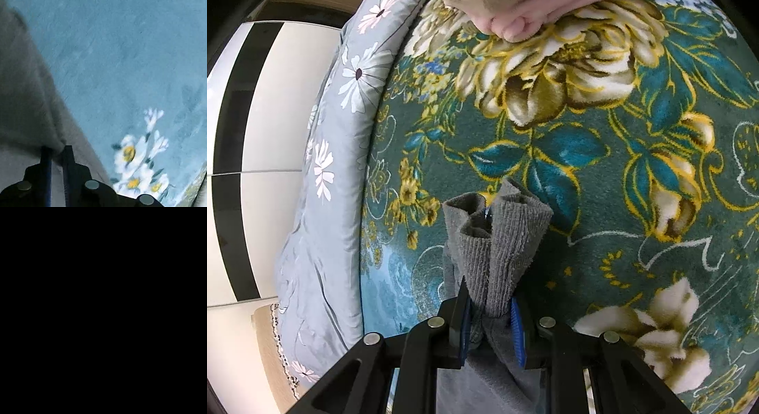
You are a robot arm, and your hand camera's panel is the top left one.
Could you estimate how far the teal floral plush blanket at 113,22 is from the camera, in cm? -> 12.9 centimeters.
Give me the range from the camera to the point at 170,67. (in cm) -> 18.4 centimeters.
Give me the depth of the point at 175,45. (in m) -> 0.177 meters.
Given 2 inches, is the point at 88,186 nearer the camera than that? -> No.
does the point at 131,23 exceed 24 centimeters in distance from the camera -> No.
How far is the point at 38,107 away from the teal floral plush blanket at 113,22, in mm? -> 85 millimeters.
